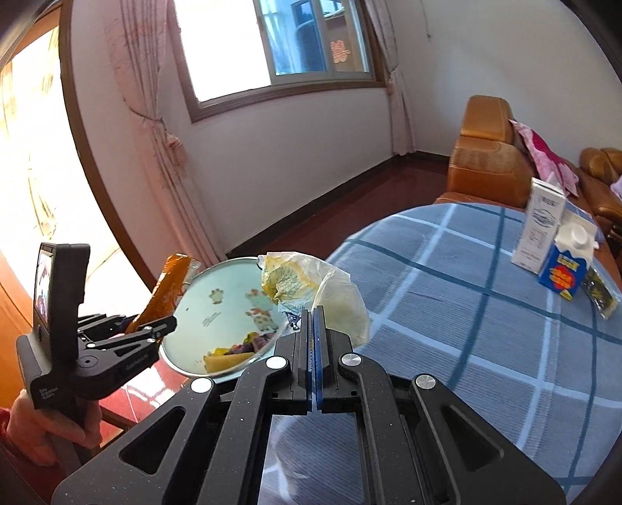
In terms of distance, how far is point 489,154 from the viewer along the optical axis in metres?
0.769

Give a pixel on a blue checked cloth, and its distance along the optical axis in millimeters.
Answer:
(466, 295), 252 millimeters

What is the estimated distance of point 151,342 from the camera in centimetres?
15.2

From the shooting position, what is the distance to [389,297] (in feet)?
0.906

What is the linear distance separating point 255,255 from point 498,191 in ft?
4.523

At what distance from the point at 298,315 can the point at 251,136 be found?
1290 millimetres

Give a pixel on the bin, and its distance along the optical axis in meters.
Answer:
(218,299), 0.425 meters

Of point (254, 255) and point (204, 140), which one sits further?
point (254, 255)

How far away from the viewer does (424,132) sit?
81.09 inches

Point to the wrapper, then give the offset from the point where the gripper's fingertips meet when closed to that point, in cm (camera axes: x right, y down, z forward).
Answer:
(167, 291), offset (-16.0, 0.5, 10.8)

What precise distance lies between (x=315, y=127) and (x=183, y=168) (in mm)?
964

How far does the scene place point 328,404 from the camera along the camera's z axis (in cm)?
6.7

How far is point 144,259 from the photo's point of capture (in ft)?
3.237

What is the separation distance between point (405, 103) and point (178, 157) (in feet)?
7.002

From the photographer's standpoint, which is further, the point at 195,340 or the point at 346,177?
the point at 346,177

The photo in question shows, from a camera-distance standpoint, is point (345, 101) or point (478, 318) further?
point (345, 101)

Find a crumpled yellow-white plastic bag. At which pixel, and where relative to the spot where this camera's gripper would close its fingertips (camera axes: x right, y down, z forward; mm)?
(306, 276), offset (-2, -23, 21)

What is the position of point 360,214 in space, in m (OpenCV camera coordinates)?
(0.381, -0.292, 1.689)

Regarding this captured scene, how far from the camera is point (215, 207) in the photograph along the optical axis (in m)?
1.198

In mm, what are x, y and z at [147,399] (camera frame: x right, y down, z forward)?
(-749, 676, 782)

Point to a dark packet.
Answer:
(600,299)

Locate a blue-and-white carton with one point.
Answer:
(565, 267)

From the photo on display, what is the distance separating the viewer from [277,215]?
1524 mm
